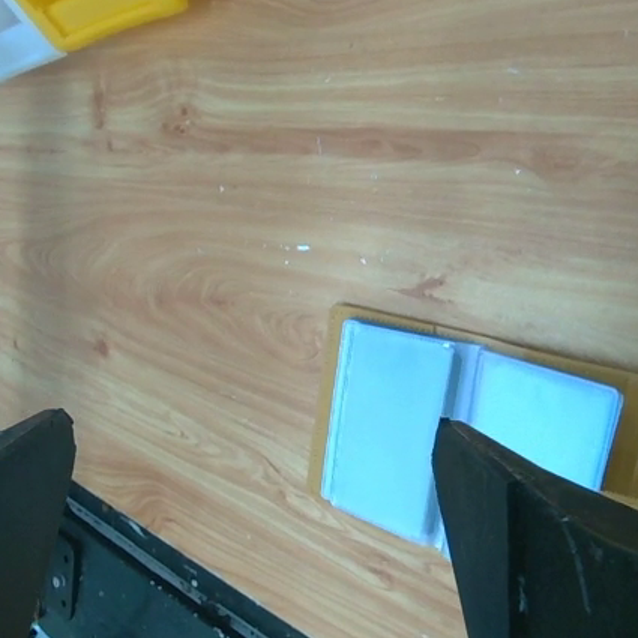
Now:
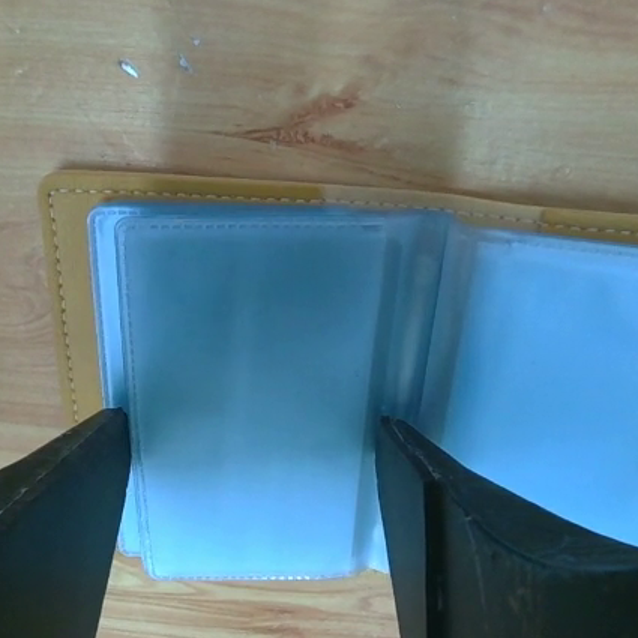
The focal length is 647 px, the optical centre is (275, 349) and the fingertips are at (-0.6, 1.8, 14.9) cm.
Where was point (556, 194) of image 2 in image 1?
[530, 338]
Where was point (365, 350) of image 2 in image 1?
[438, 406]
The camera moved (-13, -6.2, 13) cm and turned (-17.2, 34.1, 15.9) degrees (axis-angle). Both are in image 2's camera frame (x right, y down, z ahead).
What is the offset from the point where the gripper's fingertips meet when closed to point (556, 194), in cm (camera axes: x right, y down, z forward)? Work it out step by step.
Match in image 1: (530, 338)
Lens distortion: small
Without the rotation = (530, 338) rotated by (17.2, -34.1, -15.9) degrees = (94, 121)
Parallax in x = 94 − 556 = -462 px
Pixels from centre = 94 − 275 = -181 px
Depth = (focal length × move right − pixels from centre × move ahead) / parallax = (647 × (-13) − (-181) × 13) / (-462) = (-8411 − (-2353)) / (-462) = -6058 / (-462) = 13.1 cm
Right of the camera = (x − centre x) × depth / focal length = (556 − 275) × 13.1 / 647 = 5.7 cm
Down from the camera = (y − centre y) × depth / focal length = (194 − 349) × 13.1 / 647 = -3.1 cm
From the fingertips = (right, down, depth) − fingertips = (5.7, -3.1, 13.1) − (-0.6, 1.8, 14.9) = (6.3, -4.9, -1.8) cm
Is that point where the fingertips would close? no
